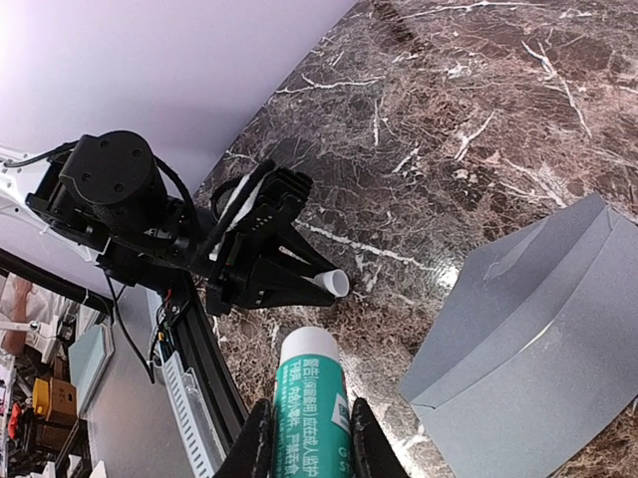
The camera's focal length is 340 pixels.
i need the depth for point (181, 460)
0.364 m
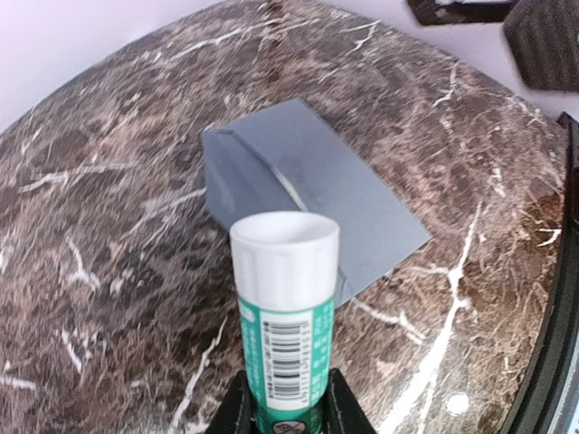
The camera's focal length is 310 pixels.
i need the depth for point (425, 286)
0.237 m
